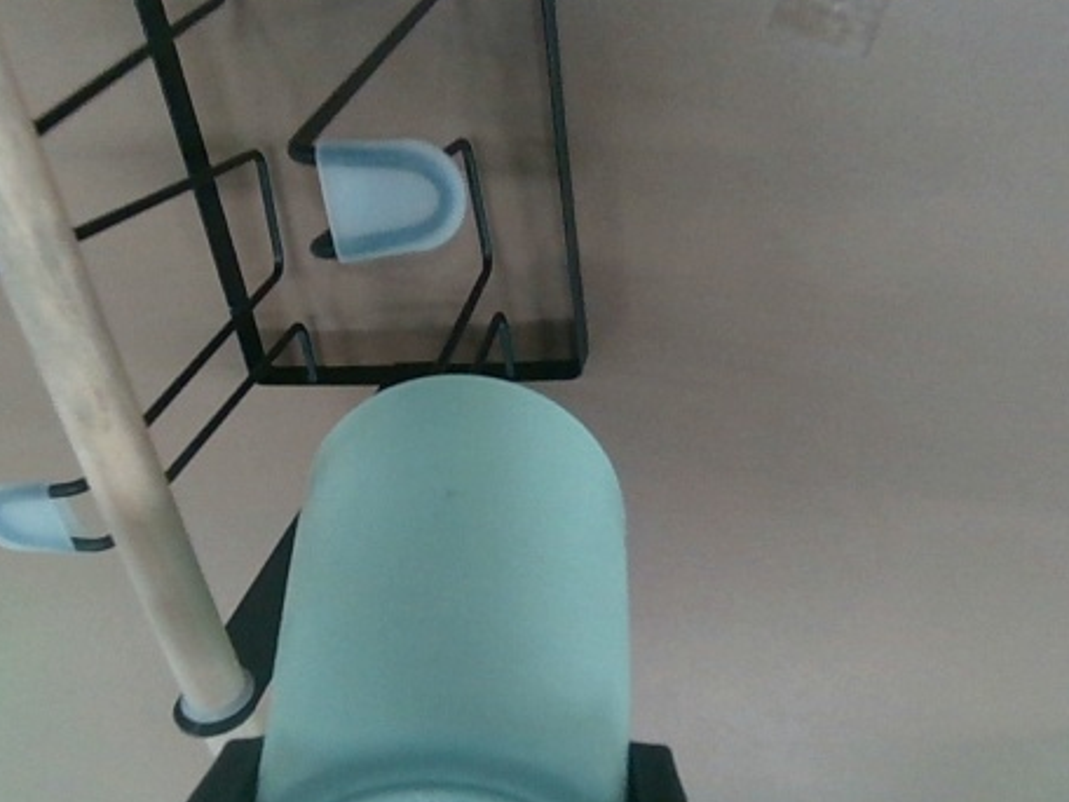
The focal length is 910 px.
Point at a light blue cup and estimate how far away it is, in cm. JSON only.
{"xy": [444, 775], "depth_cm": 12.3}
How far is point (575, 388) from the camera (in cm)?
34.3
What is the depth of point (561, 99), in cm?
28.4
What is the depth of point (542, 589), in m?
0.147
